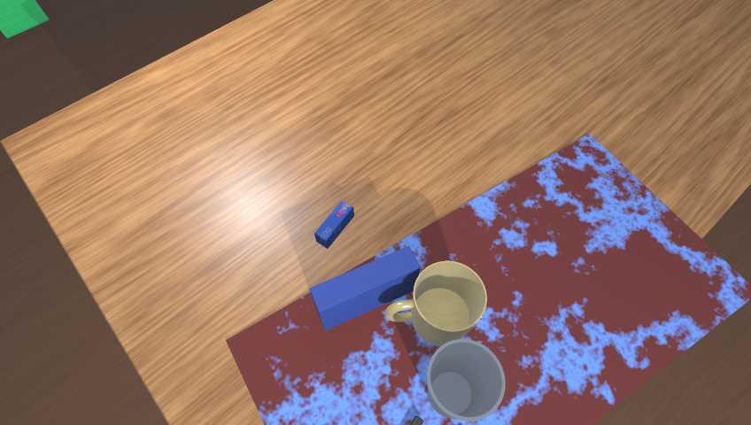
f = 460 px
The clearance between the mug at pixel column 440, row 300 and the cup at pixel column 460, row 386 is 1.4 centimeters.
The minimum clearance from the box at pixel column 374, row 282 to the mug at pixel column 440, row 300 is 0.5 centimeters.
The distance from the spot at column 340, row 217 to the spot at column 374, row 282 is 12.4 centimeters.
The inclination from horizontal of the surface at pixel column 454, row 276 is 87 deg.
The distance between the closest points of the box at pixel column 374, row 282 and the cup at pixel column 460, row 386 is 8.5 centimeters.
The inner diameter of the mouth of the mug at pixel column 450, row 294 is 7.2 centimeters.
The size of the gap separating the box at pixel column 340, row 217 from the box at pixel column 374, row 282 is 6.8 centimeters.
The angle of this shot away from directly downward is 29 deg.
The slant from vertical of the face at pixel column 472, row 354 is 7 deg.
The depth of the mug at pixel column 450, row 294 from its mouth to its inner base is 7.1 centimeters.
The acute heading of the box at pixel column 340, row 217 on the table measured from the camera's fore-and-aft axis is 34 deg.
